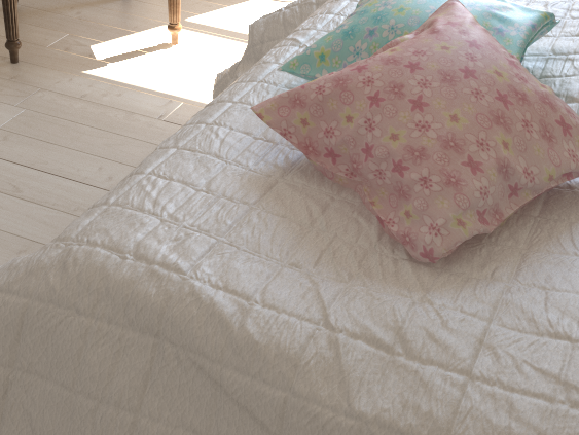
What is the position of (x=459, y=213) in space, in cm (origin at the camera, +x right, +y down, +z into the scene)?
(20, -1, 107)

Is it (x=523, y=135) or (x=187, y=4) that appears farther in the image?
(x=187, y=4)

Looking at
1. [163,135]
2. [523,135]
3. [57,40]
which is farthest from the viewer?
[57,40]

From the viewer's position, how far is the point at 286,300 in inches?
39.7

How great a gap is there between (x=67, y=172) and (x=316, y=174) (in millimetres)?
1038

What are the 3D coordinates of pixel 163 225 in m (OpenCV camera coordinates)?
(-0.15, 0.01, 1.10)

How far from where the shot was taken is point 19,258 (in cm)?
110

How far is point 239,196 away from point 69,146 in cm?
114

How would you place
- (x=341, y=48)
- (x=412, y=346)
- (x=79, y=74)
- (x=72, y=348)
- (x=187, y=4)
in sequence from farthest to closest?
(x=187, y=4) → (x=79, y=74) → (x=341, y=48) → (x=72, y=348) → (x=412, y=346)

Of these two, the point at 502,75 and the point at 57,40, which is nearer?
the point at 502,75

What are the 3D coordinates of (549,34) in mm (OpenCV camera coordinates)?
(476, -331, 1624)

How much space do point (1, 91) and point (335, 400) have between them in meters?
1.77

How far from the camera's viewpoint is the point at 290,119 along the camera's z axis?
1.22 metres

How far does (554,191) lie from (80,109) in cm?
147

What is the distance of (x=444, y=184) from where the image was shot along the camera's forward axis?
1.07 m

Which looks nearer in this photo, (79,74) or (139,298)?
(139,298)

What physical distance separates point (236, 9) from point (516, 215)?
1976 mm

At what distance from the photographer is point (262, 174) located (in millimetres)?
1227

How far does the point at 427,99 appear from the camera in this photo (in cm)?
114

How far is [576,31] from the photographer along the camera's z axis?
5.29 feet

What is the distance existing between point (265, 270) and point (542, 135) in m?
0.40

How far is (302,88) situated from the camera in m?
1.23

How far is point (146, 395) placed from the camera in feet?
3.34
